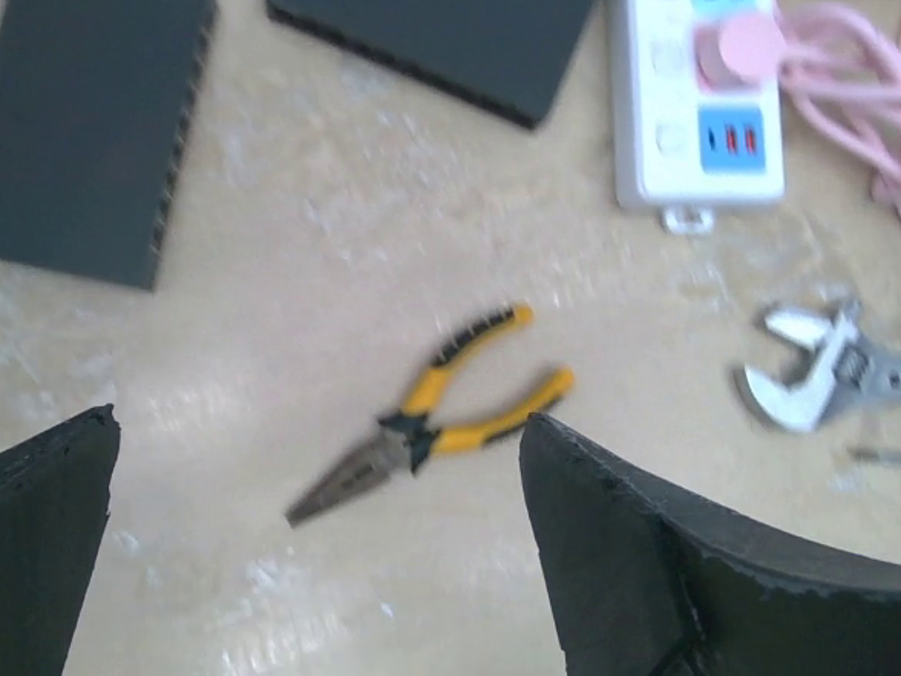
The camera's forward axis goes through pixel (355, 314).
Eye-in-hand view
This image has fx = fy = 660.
Using the camera's axis convention (x right, y up, z backward), give the vector in millimetres that goes from the gripper's fingertips to the white power strip. (183, 114, -183)
Find the displacement vector from the gripper fingertips to the pink plug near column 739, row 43, in millimetres, with components along the camera axes, x right, y up, z backward. (196, 156, -170)
